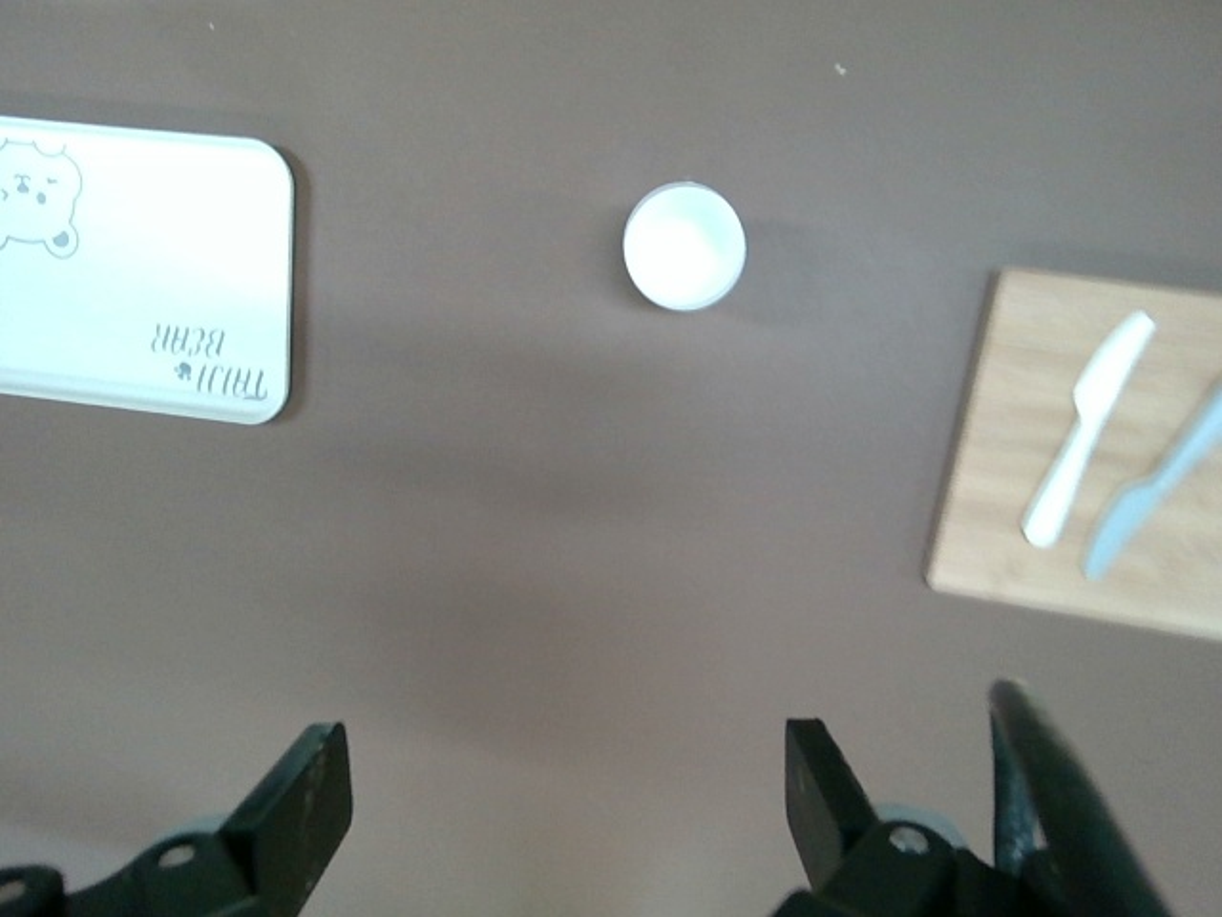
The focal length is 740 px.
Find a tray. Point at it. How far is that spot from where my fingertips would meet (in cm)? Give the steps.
Where the fingertips would meet: pixel (567, 730), depth ≈ 16.4 cm
Tray: pixel (144, 268), depth ≈ 59.5 cm
Ahead = object depth − fingertip depth = 59.5 − 16.4 = 43.1 cm
Right of the fingertips ≈ -37.2 cm
Down from the fingertips ≈ -21.7 cm
Total distance = √(ahead² + right² + down²) = √(43.1² + (-37.2)² + (-21.7)²) = 60.9 cm
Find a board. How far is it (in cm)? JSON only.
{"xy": [1089, 459], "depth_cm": 52.9}
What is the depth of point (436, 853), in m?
0.665
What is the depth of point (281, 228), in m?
0.574
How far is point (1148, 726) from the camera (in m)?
0.567
